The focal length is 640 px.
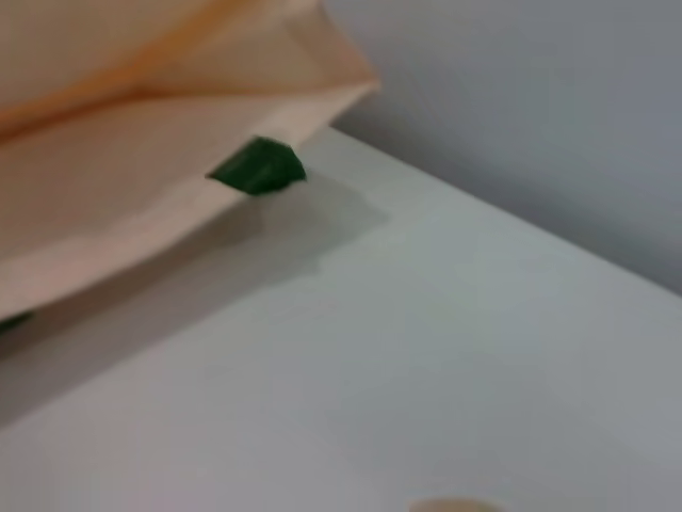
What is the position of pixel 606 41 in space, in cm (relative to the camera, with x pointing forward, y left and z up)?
(34.4, -13.7, 11.4)

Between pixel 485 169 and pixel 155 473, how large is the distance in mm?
291

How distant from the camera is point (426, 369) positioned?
29.6 centimetres

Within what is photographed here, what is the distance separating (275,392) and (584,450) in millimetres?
131

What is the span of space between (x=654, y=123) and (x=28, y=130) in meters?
0.34

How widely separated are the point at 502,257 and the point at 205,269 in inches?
6.54

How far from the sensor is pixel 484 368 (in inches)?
11.76

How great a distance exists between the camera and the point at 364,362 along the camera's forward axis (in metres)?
0.30

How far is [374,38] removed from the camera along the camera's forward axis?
17.94 inches

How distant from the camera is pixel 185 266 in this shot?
0.35 meters

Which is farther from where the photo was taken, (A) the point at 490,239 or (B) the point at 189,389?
(A) the point at 490,239

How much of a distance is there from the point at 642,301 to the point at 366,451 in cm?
18.0

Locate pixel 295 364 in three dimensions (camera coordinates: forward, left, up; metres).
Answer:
(0.295, 0.024, -0.049)

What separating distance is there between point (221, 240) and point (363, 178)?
0.378 ft

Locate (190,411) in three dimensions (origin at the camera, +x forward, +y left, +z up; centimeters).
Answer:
(27.2, 6.6, -6.4)

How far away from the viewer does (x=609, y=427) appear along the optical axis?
0.28m

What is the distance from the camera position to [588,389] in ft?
0.96

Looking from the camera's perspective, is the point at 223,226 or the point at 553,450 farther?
the point at 223,226

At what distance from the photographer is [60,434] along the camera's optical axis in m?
0.26

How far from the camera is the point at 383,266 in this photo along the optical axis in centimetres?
35.6
